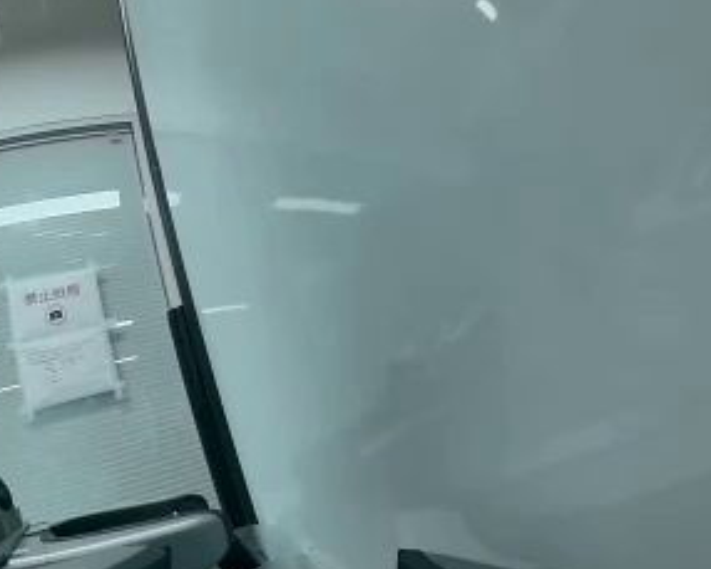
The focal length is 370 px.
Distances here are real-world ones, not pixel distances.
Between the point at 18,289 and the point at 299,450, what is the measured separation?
4.361 feet

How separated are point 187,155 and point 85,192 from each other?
1.348 metres

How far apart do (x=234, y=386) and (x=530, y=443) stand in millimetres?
180

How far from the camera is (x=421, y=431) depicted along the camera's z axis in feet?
0.353

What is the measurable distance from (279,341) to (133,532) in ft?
0.349

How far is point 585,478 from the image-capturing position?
0.071m

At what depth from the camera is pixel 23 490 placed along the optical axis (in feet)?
2.428

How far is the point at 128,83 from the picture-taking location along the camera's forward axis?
145.7 cm

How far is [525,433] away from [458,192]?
0.059 m

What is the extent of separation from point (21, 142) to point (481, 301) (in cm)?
178.3

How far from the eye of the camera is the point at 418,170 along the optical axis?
0.333ft

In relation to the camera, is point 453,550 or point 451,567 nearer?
point 451,567

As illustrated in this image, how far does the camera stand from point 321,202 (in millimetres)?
134

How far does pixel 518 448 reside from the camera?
0.275ft

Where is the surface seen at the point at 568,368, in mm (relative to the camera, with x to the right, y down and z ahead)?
(45, 16, 75)

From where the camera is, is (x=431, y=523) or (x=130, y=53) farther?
(x=130, y=53)

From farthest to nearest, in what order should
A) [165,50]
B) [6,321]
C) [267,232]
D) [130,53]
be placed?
[6,321] → [130,53] → [165,50] → [267,232]

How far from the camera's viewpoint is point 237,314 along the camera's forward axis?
0.199 m

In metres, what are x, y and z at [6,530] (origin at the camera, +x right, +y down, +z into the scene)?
(-0.160, 0.106, 0.101)

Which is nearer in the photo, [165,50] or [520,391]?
[520,391]

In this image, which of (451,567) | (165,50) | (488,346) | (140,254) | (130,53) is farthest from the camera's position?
(140,254)

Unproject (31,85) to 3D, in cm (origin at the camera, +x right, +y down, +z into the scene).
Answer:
(-131.0, -95.7, 123.6)

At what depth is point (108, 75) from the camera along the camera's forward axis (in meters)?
1.426
